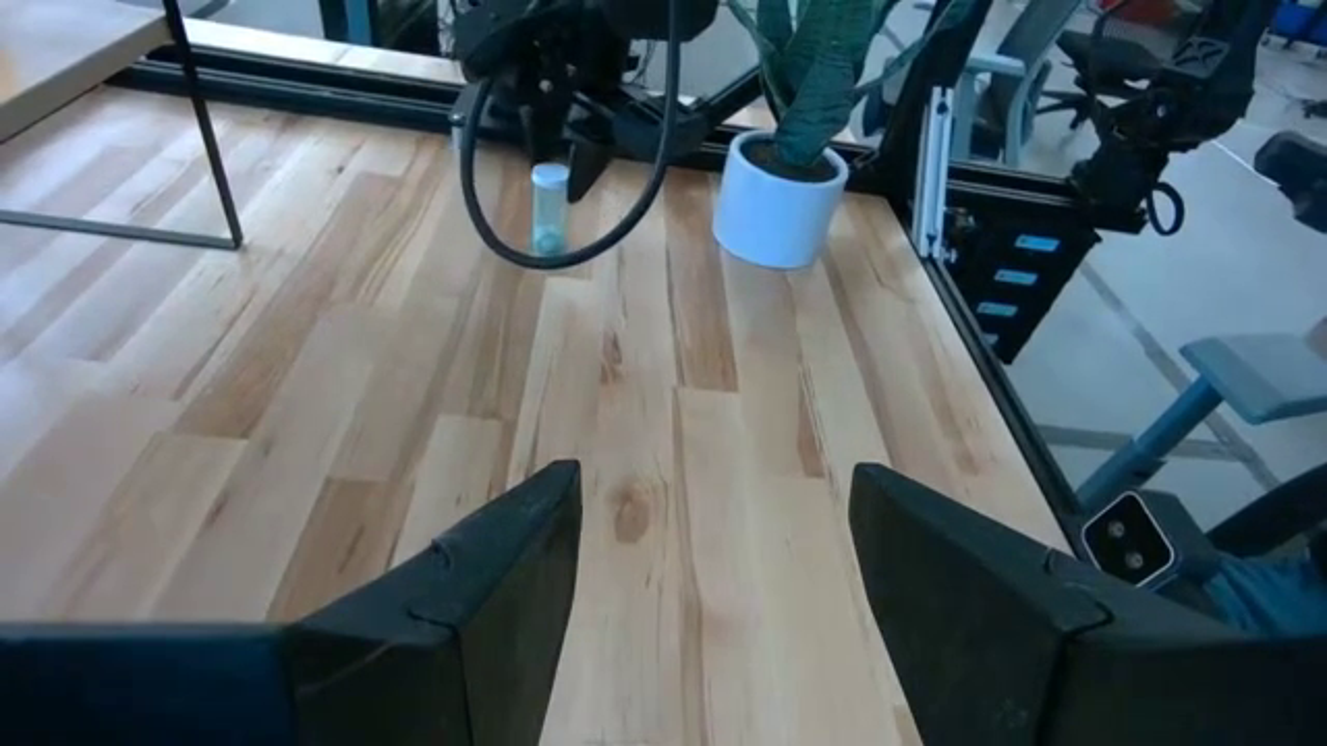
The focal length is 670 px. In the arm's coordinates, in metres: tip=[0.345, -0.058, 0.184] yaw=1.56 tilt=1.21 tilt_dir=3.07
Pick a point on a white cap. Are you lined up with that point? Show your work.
White cap: at (550, 175)
Spot straight below the gripper: below the image
Gap right in the image ≈ -0.074 m
Gap up in the image ≈ 0.375 m
Image right, in the arm's axes = (cos(yaw), sin(yaw)) = (cos(1.56), sin(1.56)) = (0.011, 1.000)
Image up, in the arm's axes = (-sin(yaw), cos(yaw)) = (-1.000, 0.011)
Move = gap right · image right + gap up · image up = -0.074 · (0.011, 1.000) + 0.375 · (-1.000, 0.011) = (-0.376, -0.070) m
New position = tip + move = (0.345, -0.058) + (-0.376, -0.070) = (-0.031, -0.128) m
Distance to move = √((-0.376)² + (-0.070)²) = 0.382 m
Lined up (within 0.02 m)? 0.382 ≥ 0.02, so no
